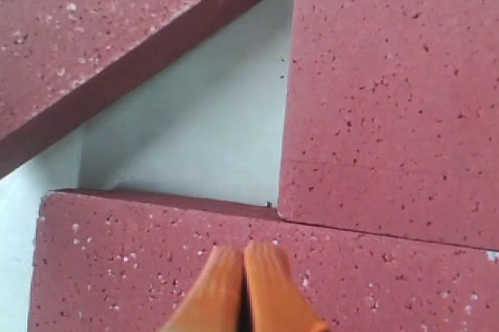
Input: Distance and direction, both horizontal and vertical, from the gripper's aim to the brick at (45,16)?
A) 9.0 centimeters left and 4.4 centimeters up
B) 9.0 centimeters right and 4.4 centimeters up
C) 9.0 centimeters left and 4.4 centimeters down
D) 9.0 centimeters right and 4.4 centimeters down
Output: A)
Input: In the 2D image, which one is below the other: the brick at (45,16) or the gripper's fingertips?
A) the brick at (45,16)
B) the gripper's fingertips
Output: B)
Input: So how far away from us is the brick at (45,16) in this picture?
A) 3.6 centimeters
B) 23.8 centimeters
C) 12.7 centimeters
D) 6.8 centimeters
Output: B)
